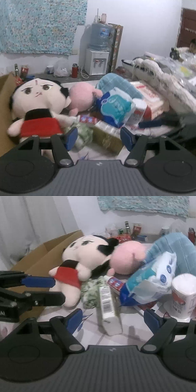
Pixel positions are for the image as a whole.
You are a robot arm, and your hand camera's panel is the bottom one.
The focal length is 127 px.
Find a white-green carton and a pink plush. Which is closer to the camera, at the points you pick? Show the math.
White-green carton: pixel (109, 309), depth ~ 19.4 cm
Pink plush: pixel (127, 258), depth ~ 28.7 cm
Depths: 19.4 < 28.7
Closer: white-green carton
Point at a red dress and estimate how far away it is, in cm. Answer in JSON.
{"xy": [67, 276], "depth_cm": 28.1}
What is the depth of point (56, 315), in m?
0.28
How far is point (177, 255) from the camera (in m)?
0.23
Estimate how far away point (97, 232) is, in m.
1.69
